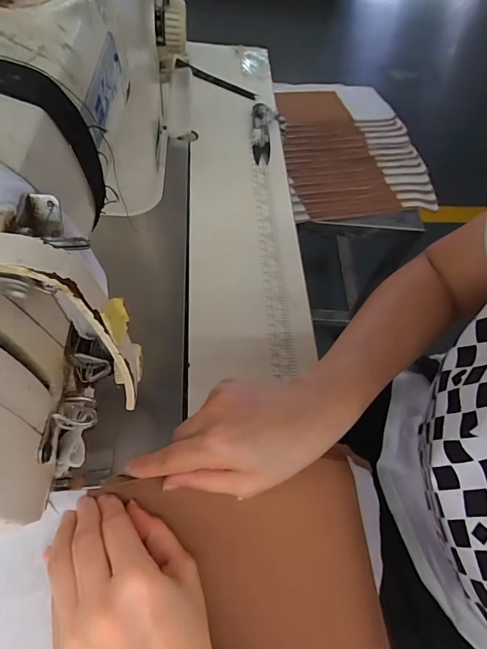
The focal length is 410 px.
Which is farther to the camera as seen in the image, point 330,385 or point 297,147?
point 297,147

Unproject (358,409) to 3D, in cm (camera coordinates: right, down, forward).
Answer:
(8.1, 6.0, 28.8)

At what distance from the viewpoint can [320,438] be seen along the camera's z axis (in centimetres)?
26.6

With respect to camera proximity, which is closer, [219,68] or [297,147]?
[219,68]

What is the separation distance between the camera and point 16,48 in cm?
16.9

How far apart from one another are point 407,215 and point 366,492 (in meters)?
0.601

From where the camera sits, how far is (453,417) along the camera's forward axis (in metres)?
0.270

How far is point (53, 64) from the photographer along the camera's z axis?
0.569 feet

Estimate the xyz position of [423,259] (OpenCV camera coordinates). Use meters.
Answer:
(0.168, -0.060, 0.383)

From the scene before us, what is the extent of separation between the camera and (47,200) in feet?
0.456

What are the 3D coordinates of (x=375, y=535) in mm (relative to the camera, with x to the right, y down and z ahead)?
(127, 203, 394)

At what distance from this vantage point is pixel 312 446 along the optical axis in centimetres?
26.3

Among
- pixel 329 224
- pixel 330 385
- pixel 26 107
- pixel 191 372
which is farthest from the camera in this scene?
pixel 329 224

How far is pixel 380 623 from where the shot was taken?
10.74 inches

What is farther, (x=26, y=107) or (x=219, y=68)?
(x=219, y=68)

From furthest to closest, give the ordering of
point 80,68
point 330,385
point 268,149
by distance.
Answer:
1. point 268,149
2. point 330,385
3. point 80,68

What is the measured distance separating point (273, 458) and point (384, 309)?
17.2 centimetres

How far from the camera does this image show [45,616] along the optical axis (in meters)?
0.246

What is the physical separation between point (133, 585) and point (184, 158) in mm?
417

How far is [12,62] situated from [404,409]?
1.535 feet

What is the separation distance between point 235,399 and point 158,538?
3.87 inches

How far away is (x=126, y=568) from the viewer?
0.211m

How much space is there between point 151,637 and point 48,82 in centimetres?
25.7
